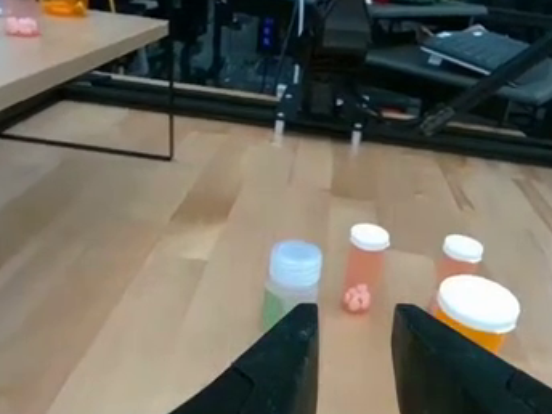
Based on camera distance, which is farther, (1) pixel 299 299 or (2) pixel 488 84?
(2) pixel 488 84

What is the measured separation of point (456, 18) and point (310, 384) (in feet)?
3.78

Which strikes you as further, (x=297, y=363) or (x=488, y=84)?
(x=488, y=84)

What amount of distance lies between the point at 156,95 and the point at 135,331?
45.7cm

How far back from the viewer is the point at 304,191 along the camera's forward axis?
0.53 m

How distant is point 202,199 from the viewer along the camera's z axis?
1.626 feet

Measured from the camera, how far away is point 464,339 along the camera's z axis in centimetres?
8.3

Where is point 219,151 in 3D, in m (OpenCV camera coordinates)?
(-0.064, -0.062, 0.603)

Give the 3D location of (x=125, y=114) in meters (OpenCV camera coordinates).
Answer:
(-0.190, -0.117, 0.684)

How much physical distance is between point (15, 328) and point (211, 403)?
0.30 m

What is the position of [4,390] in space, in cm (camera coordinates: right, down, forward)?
(-14.2, 9.7, 27.4)

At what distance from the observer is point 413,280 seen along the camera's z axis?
40.7 centimetres

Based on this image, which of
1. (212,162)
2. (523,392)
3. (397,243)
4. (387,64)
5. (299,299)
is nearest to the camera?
(523,392)

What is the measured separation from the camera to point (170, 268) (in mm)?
389

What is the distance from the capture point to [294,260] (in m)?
0.31

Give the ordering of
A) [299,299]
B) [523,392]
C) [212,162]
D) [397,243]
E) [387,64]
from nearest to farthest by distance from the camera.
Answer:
[523,392]
[299,299]
[397,243]
[212,162]
[387,64]

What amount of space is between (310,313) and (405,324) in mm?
18

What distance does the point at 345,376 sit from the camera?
0.31 metres

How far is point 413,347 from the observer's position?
0.277 feet

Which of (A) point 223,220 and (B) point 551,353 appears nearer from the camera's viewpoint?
(B) point 551,353

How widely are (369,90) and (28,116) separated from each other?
19.74 inches

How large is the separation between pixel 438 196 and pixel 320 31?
260mm

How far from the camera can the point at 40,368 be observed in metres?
0.29
